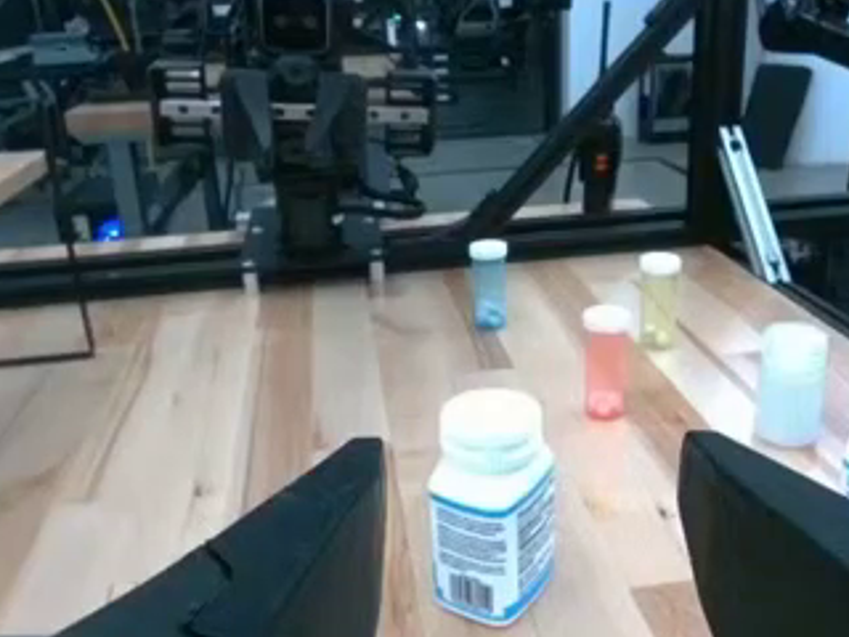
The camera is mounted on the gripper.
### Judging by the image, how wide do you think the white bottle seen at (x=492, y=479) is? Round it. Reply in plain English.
It measures about 2 in.

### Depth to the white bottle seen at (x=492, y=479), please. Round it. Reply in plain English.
13 in, roughly.

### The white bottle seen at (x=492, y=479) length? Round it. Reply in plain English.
Around 4 in, longest side.

